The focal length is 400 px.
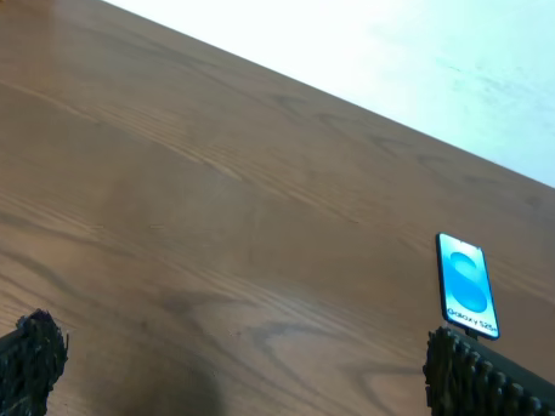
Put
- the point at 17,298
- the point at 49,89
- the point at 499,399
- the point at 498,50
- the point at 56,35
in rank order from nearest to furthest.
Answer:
the point at 499,399, the point at 17,298, the point at 49,89, the point at 56,35, the point at 498,50

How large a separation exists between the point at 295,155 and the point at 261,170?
0.079m

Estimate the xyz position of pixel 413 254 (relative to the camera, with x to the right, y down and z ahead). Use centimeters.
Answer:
(19.2, 6.6, 57.8)

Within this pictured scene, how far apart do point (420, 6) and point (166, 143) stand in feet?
1.580

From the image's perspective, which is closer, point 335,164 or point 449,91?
point 335,164

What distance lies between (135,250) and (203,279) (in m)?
0.081

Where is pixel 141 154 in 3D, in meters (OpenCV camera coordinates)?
(-0.182, -0.071, 0.514)

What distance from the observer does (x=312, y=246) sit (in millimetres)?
517

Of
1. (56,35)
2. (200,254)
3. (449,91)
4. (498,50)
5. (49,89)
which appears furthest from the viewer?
(449,91)

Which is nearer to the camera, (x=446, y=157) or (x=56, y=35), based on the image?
(x=56, y=35)

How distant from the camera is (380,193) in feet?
2.112

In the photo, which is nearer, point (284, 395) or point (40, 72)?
point (284, 395)

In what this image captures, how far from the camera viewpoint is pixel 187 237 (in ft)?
1.497

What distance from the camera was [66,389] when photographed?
12.35 inches

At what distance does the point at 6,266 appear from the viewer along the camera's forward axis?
1.175ft

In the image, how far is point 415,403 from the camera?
425mm

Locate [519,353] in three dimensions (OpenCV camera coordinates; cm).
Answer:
(30.6, 18.6, 52.4)

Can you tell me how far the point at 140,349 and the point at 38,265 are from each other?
13.3cm

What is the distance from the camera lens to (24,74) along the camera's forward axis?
0.536m

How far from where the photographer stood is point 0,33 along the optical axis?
578 millimetres

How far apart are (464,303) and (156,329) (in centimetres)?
39.9

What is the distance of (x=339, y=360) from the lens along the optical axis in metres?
0.425

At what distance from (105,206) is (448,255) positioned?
476 millimetres
